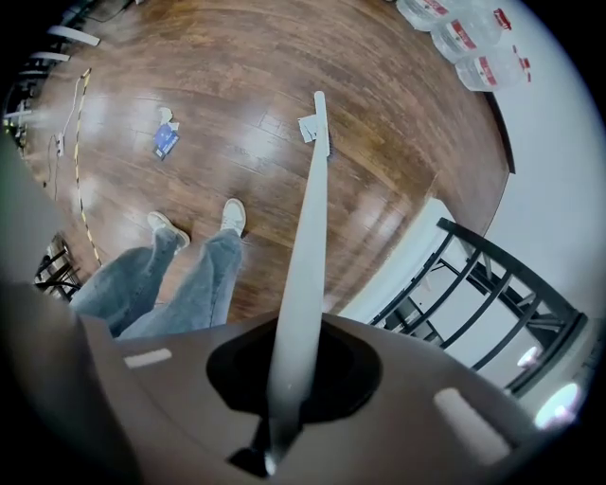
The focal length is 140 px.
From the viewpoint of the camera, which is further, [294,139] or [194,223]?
[194,223]

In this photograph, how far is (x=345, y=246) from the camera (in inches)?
29.54

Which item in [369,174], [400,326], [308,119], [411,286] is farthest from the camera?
[400,326]

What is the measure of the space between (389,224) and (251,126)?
81.5cm

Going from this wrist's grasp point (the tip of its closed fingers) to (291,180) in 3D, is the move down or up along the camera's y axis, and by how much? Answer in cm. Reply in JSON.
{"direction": "up", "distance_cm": 30.2}

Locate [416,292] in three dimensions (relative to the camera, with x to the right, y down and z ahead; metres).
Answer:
(4.662, 2.100, 4.629)

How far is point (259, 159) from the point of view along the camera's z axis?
517mm

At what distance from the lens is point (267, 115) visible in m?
0.439

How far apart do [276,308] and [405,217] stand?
1.003m

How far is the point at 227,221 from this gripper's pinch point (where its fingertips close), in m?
0.580

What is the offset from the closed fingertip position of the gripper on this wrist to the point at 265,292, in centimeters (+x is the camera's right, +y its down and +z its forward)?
(-20.7, 27.0, 73.5)

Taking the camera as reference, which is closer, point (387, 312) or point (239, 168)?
point (239, 168)

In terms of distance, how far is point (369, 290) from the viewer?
0.921 meters

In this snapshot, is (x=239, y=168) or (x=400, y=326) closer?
(x=239, y=168)

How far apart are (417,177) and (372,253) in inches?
19.61

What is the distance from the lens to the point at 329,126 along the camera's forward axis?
480mm

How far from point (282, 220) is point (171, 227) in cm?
58.1

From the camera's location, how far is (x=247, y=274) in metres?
0.765

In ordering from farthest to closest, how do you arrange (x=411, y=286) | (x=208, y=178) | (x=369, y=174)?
(x=411, y=286) → (x=369, y=174) → (x=208, y=178)

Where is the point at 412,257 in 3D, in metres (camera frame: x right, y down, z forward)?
(0.736, 0.112, 0.793)

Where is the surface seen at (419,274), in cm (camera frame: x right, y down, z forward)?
(69.7, 19.9, 67.7)

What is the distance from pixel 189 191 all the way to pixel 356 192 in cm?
76.3

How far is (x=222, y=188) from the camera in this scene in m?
0.549

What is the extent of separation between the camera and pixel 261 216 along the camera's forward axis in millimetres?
627

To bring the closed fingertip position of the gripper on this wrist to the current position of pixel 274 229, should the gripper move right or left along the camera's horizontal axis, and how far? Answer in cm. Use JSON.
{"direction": "left", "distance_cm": 11.6}

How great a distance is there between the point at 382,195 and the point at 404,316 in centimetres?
693.6

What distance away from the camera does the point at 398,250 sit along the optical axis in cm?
79.6
